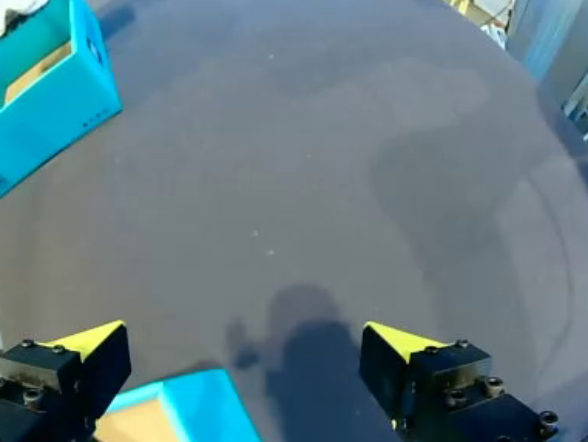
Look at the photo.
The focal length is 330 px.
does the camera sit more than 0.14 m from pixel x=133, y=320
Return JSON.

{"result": true}

